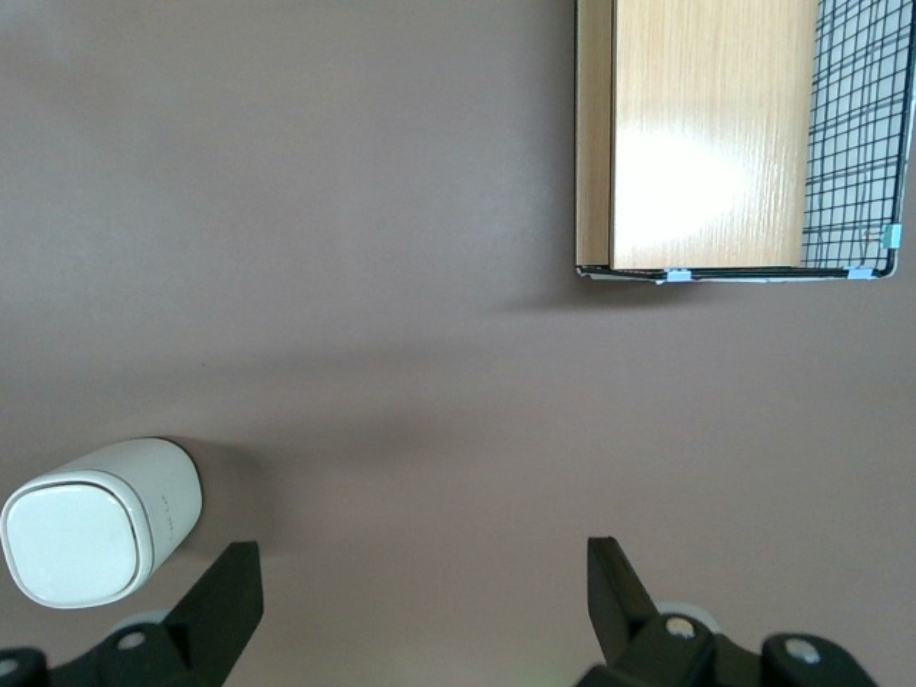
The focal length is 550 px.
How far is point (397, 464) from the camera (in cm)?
63.4
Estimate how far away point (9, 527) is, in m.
0.495
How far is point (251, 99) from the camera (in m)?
0.574
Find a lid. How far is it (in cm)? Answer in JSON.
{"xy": [72, 550], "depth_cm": 50.0}
